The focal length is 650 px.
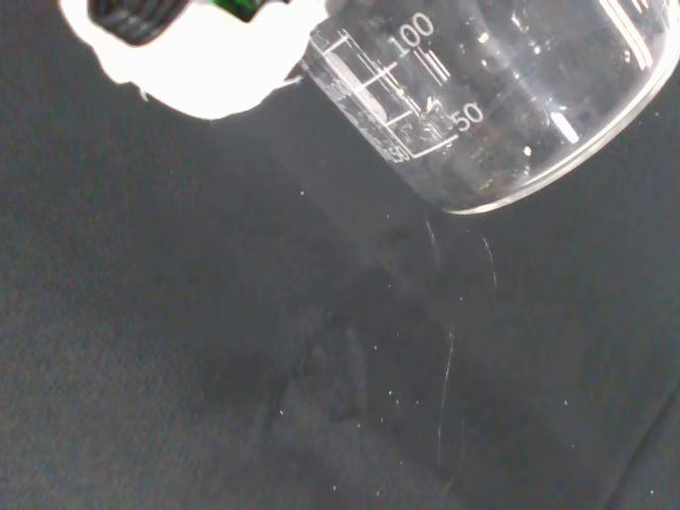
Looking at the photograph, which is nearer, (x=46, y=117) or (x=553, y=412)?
(x=46, y=117)

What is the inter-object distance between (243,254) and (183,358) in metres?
0.05

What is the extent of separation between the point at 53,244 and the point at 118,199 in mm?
29

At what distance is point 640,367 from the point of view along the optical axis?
39.1cm

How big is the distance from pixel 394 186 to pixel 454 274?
5.6 cm

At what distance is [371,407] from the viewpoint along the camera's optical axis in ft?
1.02

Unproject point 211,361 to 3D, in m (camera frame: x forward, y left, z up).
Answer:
(0.273, 0.055, -0.045)

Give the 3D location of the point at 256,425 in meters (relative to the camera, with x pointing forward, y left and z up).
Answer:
(0.285, 0.038, -0.074)

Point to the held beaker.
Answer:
[500,96]

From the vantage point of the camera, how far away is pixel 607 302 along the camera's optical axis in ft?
1.23

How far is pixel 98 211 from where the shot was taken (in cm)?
24.8

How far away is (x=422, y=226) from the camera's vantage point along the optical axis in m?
0.31

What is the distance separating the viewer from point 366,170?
29.7 centimetres

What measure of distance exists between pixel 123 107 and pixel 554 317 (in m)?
0.24

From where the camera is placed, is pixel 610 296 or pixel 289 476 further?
pixel 610 296

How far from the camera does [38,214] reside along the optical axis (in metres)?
0.24

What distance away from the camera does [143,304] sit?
0.850 feet

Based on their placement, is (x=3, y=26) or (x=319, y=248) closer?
(x=3, y=26)
